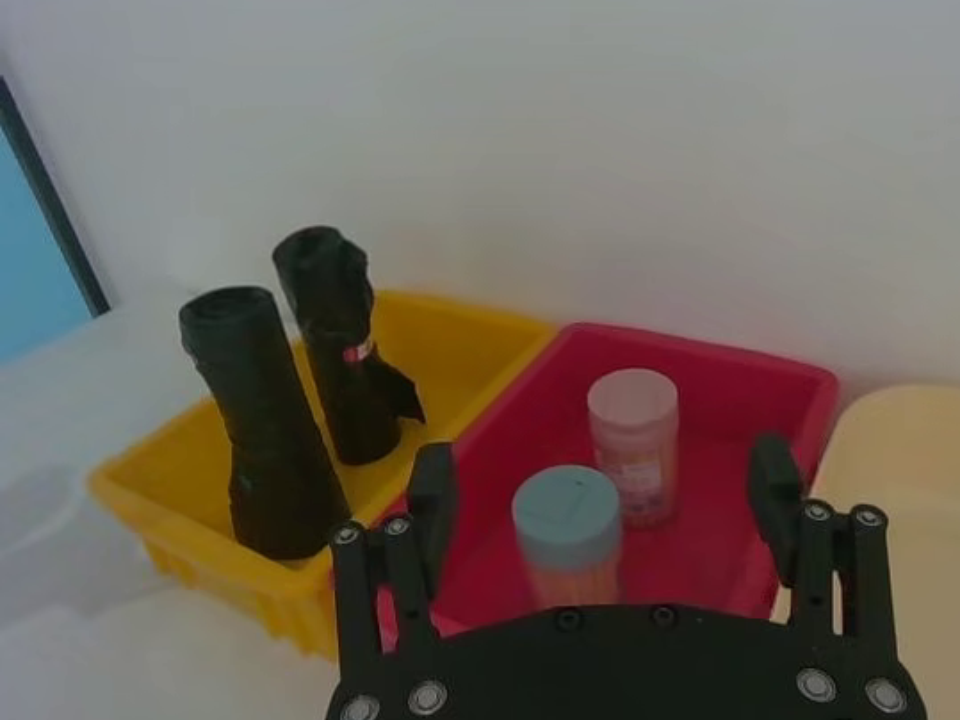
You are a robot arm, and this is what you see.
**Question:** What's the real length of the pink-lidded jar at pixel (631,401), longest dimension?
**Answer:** 89 mm

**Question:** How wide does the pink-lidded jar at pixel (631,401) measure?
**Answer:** 44 mm

